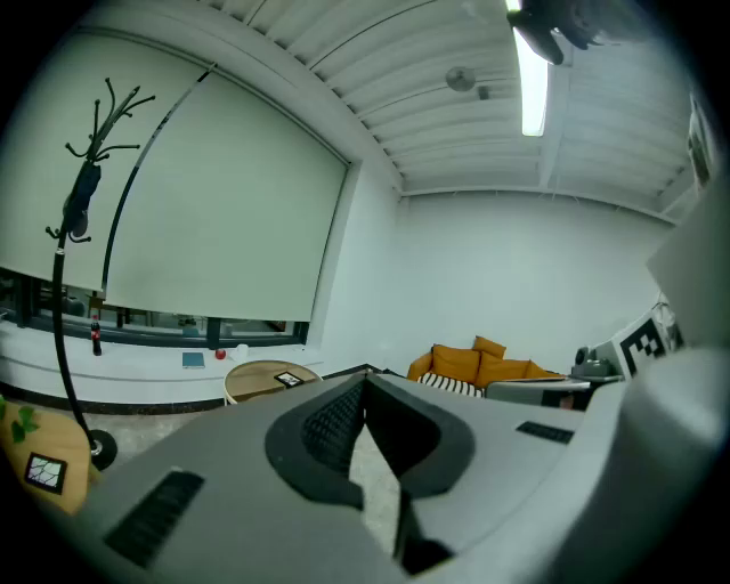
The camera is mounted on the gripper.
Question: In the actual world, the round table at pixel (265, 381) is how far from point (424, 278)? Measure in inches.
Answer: 80.3 in

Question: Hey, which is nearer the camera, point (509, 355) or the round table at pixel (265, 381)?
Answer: the round table at pixel (265, 381)

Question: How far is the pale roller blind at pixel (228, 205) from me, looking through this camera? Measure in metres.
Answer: 0.969 m

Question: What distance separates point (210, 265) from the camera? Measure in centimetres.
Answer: 95.2 cm

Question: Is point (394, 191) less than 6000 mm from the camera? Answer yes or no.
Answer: yes

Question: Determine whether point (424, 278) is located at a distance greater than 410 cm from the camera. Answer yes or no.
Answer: no

